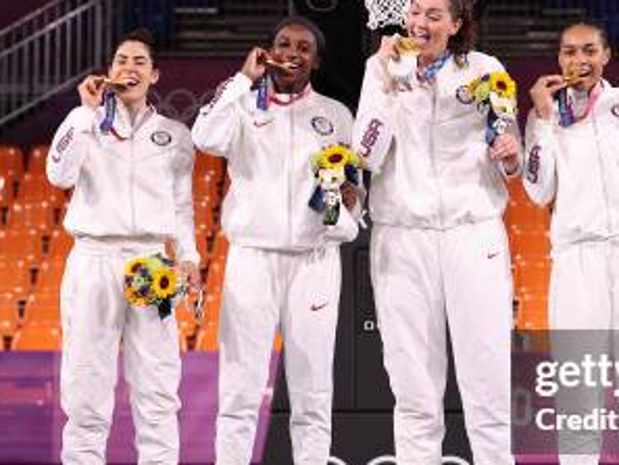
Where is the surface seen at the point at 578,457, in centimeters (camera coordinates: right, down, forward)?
(101, 84, 663)

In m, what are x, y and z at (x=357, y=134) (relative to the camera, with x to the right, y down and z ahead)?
(0.18, -0.37, 6.74)

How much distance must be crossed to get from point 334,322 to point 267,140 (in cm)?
74

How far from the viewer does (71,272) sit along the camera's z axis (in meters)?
6.93

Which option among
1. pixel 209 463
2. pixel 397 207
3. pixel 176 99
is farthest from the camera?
pixel 176 99

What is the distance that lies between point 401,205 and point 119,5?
8784mm

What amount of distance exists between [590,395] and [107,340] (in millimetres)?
1854

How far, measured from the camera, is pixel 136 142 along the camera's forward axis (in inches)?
275

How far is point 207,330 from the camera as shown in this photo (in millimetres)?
10991

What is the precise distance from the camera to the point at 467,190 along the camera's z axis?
21.7 feet

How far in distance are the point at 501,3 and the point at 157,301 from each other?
9445mm

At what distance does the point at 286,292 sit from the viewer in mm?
6799

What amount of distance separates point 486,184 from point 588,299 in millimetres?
576

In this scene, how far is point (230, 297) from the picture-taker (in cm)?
677

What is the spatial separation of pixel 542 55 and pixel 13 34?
14.7 feet

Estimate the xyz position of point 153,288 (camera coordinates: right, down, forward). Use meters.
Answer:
(-0.58, 0.21, 6.63)

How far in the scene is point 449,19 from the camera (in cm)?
675

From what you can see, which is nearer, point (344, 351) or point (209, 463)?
point (344, 351)

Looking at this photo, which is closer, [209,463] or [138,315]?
[138,315]

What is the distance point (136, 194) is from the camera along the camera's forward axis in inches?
273

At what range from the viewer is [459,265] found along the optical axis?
6.59 meters

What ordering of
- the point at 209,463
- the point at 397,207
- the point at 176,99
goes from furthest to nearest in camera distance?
the point at 176,99 → the point at 209,463 → the point at 397,207
